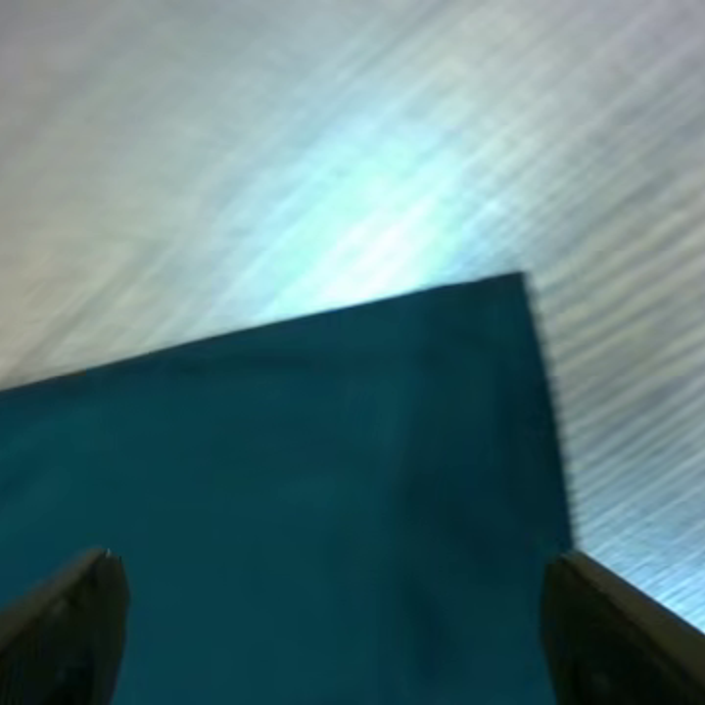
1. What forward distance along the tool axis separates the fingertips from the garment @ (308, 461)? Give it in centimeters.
16.5 cm.
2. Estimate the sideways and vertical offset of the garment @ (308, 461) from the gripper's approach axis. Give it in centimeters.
1.1 cm to the left; 9.1 cm down.
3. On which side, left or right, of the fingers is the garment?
Left.
